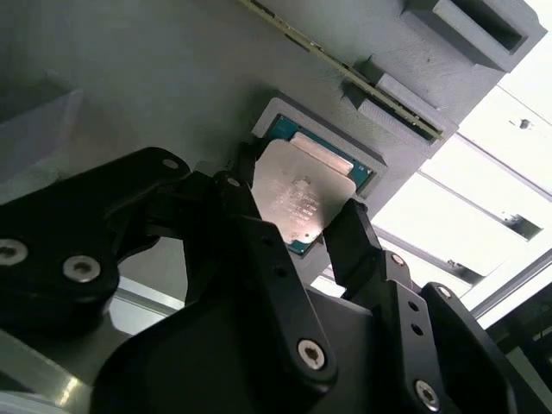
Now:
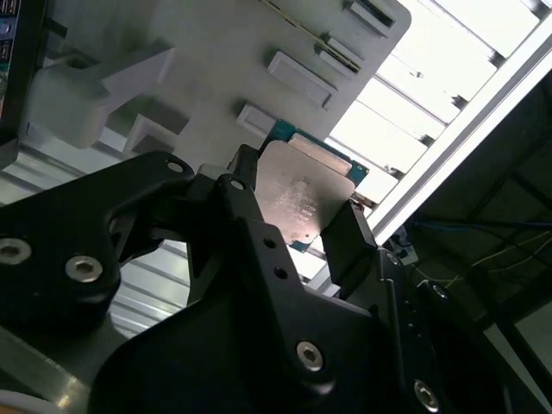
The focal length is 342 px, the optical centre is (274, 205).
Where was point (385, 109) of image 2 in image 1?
[462, 184]
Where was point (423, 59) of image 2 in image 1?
[539, 95]
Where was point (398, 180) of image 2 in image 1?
[470, 284]
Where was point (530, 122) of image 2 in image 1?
out of view
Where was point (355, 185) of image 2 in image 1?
moved
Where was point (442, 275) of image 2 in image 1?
hidden
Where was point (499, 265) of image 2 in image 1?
hidden
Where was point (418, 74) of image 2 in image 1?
[524, 123]
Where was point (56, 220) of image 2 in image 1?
on the gripper
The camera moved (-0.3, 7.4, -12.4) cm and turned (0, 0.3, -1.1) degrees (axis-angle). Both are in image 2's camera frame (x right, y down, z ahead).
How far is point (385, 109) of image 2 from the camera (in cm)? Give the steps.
In image 1: (462, 184)
Lens distortion: small
Without the rotation = (462, 184) rotated by (0, -0.3, 1.1) degrees = (460, 188)
Shift in y = 188 − 109 = 79 px
Pixels from centre = 188 − 205 = -17 px
Depth = (focal length × move down − pixels from centre × move ahead) / shift = (342 × 7.4 − (-17) × (-12.4)) / 79 = (2530.8 − 210.8) / 79 = 2320 / 79 = 29.4 cm
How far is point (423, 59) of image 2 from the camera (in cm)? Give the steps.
In image 1: (539, 95)
Lens distortion: small
Without the rotation = (539, 95) rotated by (0, -0.3, 1.1) degrees = (538, 101)
Shift in x = 538 − 423 = 115 px
Pixels from centre = 538 − 274 = 264 px
Depth = (focal length × move right − pixels from centre × move ahead) / shift = (342 × (-0.3) − 264 × (-12.4)) / 115 = (-102.6 − (-3273.6)) / 115 = 3171 / 115 = 27.6 cm
